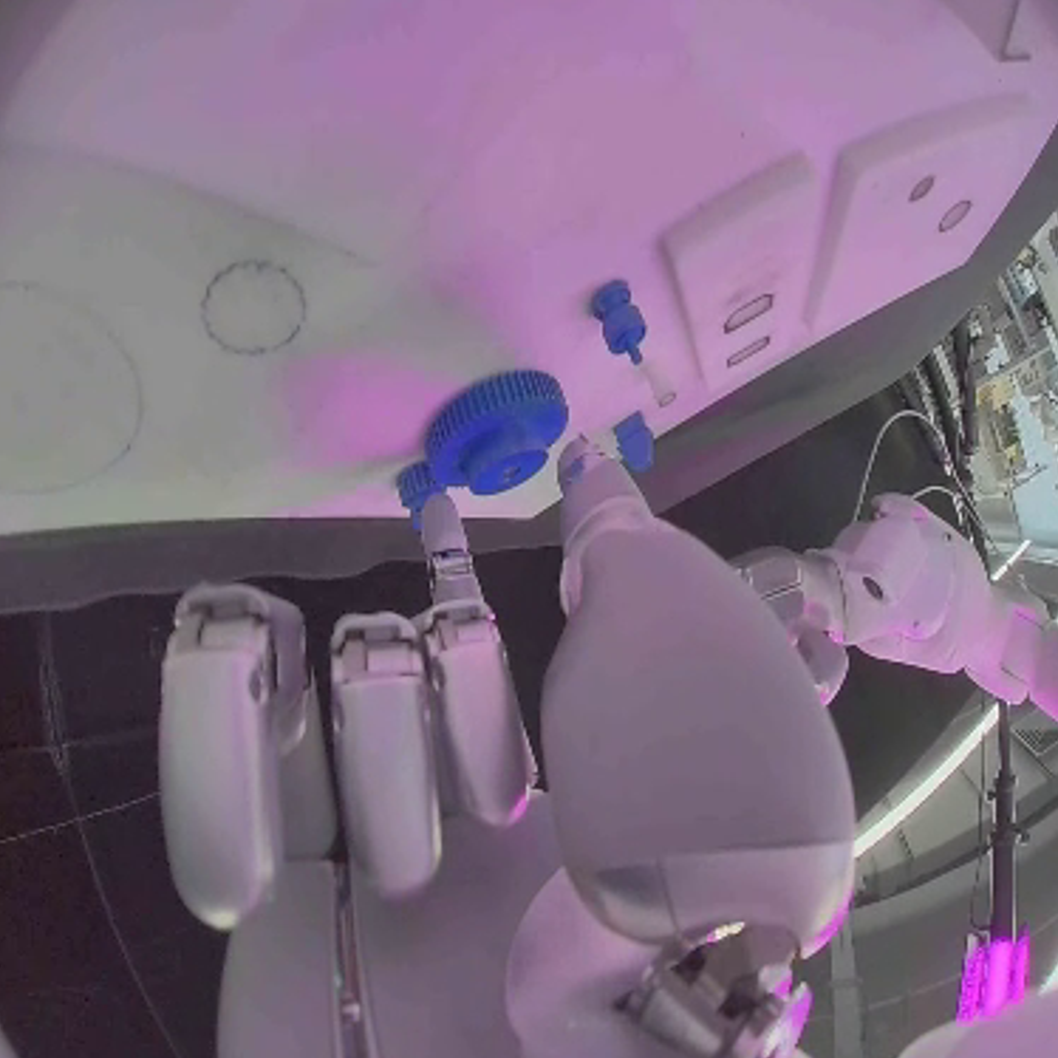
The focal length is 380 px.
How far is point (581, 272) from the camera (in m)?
0.10
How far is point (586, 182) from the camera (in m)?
0.07
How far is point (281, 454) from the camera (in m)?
0.11
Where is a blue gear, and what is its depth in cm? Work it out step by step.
Pixel: (496, 434)
Edges: (428, 457), (568, 411)
Size in the image = √((568 - 428)² + (457 - 411)²) = 147 px
Actual size ≈ 5.8 cm
Depth = focal length × actual size / size in the image = 380 × 5.8 / 147 = 15.0 cm
